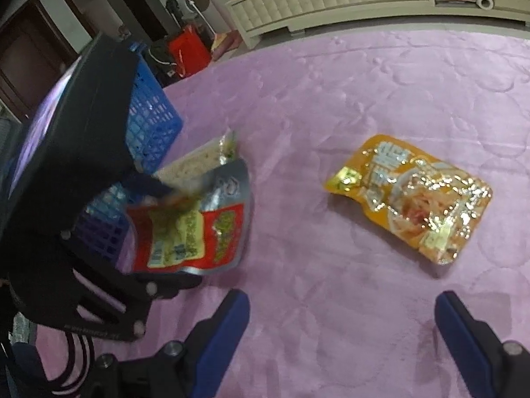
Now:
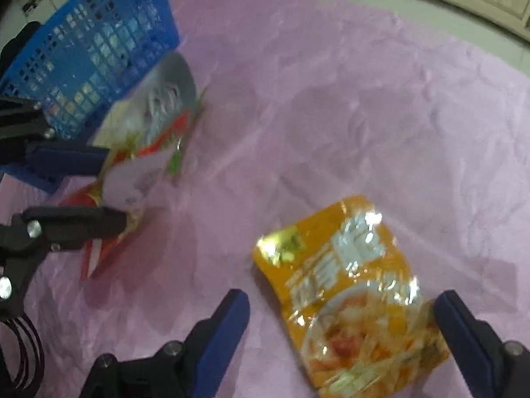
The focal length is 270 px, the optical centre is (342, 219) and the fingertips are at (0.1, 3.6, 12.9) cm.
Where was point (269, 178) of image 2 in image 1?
[311, 155]
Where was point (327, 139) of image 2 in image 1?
[338, 119]
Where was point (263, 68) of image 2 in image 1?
[266, 104]
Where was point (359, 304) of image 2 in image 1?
[412, 183]
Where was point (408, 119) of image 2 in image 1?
[381, 87]
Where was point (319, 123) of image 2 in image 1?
[326, 113]
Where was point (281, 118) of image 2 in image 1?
[299, 121]
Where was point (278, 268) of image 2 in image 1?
[348, 190]
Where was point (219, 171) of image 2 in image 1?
[272, 169]
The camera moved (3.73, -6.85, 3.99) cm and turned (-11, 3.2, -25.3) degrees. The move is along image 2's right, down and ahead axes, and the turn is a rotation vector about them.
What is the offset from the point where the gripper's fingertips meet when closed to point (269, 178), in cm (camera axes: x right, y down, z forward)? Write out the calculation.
In image 1: (311, 155)
Lens distortion: small
Corrected for the turn = (311, 155) rotated by (11, -3.2, 25.3) degrees = (338, 87)
Disparity in y = 87 - 178 = -91 px
Pixels from centre = 87 - 219 = -132 px
Depth = (focal length * move down - pixels from centre * move ahead) / disparity = (270 * (-6.85) - (-132) * 3.99) / (-91) = (-1849.5 - (-526.68)) / (-91) = -1322.82 / (-91) = 14.5 cm
Right of the camera = (x - centre x) * depth / focal length = (269 - 342) * 14.5 / 270 = -3.9 cm
Down from the camera = (y - centre y) * depth / focal length = (178 - 219) * 14.5 / 270 = -2.2 cm
From the fingertips = (right, down, depth) - fingertips = (-3.9, -2.2, 14.5) - (0.1, 3.6, 12.9) = (-4.0, -5.8, 1.6) cm
Between the fingers? no
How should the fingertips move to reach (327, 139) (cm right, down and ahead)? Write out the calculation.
In image 1: (338, 119)
Lens distortion: small
Corrected for the turn = (338, 119) rotated by (11, -3.2, 25.3) degrees = (381, 62)
Disparity in y = 62 - 139 = -77 px
Pixels from centre = 62 - 219 = -157 px
Depth = (focal length * move down - pixels from centre * move ahead) / disparity = (270 * (-6.85) - (-157) * 3.99) / (-77) = (-1849.5 - (-626.43)) / (-77) = -1223.07 / (-77) = 15.9 cm
Right of the camera = (x - centre x) * depth / focal length = (327 - 342) * 15.9 / 270 = -0.9 cm
Down from the camera = (y - centre y) * depth / focal length = (139 - 219) * 15.9 / 270 = -4.7 cm
From the fingertips = (right, down, depth) - fingertips = (-0.9, -4.7, 15.9) - (0.1, 3.6, 12.9) = (-1.0, -8.3, 3.0) cm
Between the fingers? no
